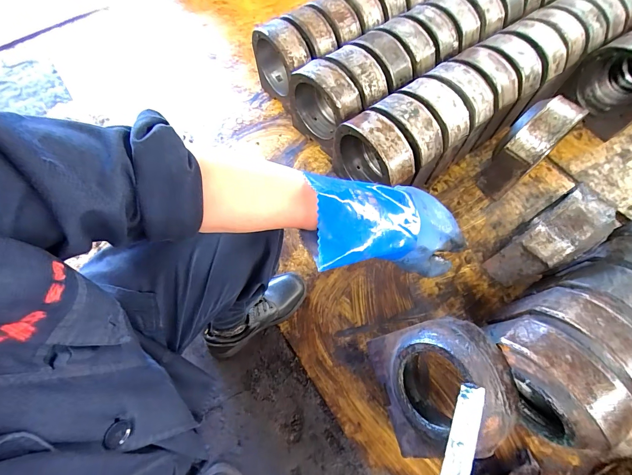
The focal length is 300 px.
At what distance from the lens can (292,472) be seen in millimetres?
615

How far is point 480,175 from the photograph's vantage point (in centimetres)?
86.3

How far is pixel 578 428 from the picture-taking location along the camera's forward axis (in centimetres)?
46.1

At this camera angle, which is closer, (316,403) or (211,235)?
(211,235)

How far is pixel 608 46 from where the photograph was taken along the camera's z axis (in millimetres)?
819

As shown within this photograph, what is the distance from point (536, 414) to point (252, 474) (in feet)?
1.881

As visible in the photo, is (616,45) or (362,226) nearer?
(362,226)

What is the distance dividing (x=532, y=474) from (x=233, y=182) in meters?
0.743

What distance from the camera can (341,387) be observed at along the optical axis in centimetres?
67.2

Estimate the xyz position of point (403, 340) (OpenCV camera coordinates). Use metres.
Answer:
(0.173, 0.204, 0.589)

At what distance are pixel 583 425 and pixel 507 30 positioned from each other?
0.918 meters

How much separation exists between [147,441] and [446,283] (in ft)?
2.276

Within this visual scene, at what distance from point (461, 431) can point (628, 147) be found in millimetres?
1028

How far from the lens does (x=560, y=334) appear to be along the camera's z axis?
20.07 inches

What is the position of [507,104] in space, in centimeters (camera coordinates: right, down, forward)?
(49.4, -34.4, 77.0)

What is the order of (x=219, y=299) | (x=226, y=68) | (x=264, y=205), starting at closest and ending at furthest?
(x=264, y=205) → (x=219, y=299) → (x=226, y=68)

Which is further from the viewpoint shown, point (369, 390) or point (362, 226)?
point (369, 390)

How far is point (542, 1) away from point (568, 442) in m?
1.176

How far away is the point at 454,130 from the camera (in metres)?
0.715

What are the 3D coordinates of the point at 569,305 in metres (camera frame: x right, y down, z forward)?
(0.459, 0.122, 0.540)

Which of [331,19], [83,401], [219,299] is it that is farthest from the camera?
[331,19]

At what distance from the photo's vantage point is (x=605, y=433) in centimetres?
45.2

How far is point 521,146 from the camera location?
71.3cm
